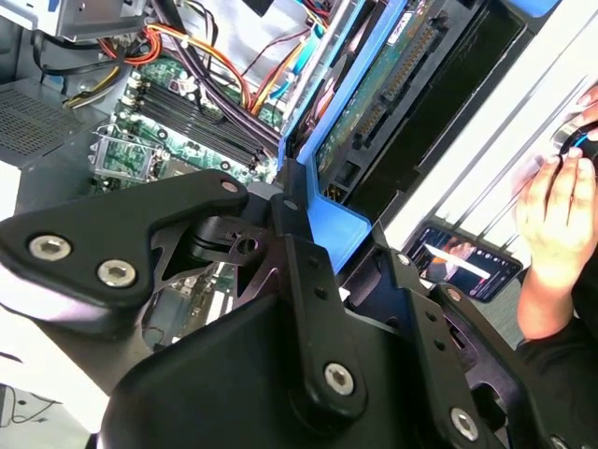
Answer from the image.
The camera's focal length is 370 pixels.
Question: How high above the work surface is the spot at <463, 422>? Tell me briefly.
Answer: Its height is 369 millimeters.

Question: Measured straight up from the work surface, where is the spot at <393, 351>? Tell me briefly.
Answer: It's 350 millimeters up.

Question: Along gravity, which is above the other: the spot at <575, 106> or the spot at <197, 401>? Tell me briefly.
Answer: The spot at <197, 401> is higher.

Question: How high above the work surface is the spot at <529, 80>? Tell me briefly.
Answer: Its height is 0 millimeters.

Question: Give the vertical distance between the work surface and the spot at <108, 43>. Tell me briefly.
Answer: Its height is 47 millimeters.

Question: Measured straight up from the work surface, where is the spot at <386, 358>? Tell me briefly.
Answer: It's 353 millimeters up.

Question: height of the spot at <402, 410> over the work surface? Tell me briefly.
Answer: It's 365 millimeters up.

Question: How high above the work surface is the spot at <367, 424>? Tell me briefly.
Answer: Its height is 370 millimeters.

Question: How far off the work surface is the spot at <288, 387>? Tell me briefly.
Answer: Its height is 367 millimeters.

